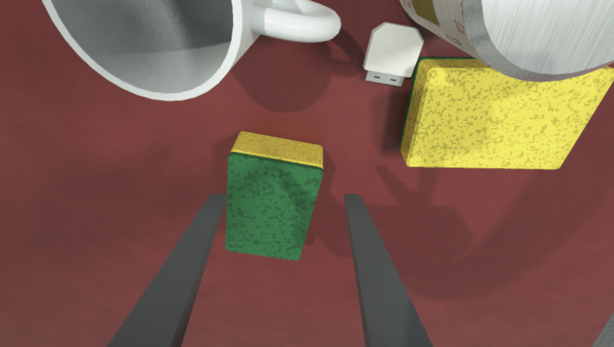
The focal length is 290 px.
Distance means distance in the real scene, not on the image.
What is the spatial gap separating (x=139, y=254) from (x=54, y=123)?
6.67 inches

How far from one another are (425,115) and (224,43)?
13.9 centimetres

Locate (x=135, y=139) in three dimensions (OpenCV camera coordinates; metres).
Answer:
(-0.147, -0.029, 0.249)

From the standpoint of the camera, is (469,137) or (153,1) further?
(469,137)

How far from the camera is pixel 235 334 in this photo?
44.8cm

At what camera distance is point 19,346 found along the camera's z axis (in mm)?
506

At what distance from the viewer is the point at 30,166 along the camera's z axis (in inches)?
10.64

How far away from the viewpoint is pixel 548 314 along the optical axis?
1.252ft

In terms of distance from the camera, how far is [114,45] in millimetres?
118

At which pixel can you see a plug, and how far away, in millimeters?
(392, 53), 191 millimeters

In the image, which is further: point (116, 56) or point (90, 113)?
point (90, 113)

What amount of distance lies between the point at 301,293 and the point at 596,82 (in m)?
0.34

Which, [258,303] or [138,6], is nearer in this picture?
[138,6]

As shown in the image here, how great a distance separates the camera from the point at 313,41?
4.66 inches

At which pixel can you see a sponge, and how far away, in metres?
(271,194), 0.228 metres

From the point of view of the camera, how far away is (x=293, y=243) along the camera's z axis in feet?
0.85

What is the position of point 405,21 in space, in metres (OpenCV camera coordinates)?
(0.064, -0.099, 0.188)

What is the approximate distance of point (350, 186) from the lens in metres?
0.27

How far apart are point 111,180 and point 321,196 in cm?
20.0
